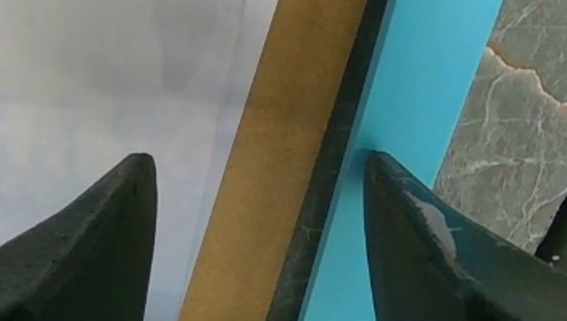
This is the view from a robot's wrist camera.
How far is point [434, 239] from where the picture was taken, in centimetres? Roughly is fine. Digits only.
10

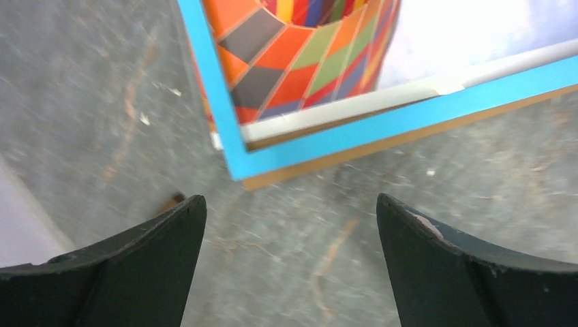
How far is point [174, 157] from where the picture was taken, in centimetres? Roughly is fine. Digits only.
31

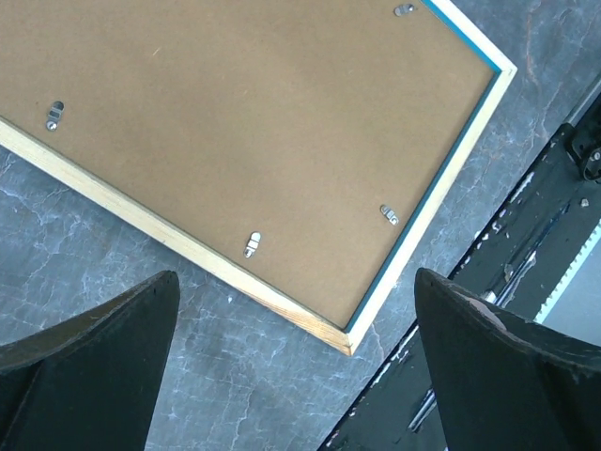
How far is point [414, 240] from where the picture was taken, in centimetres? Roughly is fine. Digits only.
39

